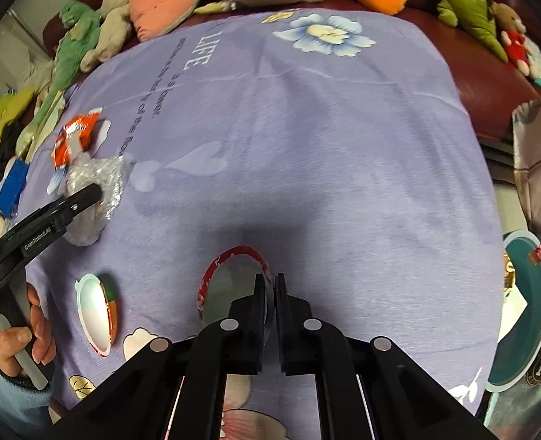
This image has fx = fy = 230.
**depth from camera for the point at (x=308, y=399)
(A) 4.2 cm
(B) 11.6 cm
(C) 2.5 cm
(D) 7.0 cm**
(B) 11.6 cm

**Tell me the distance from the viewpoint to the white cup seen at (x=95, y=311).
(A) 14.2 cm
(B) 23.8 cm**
(A) 14.2 cm

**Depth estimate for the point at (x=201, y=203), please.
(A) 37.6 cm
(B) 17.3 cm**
(B) 17.3 cm

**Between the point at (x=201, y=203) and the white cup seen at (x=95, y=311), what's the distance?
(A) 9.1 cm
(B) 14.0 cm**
(B) 14.0 cm

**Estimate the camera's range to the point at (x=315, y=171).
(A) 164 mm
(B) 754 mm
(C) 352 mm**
(A) 164 mm

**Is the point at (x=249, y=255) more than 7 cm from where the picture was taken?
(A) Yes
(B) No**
(A) Yes

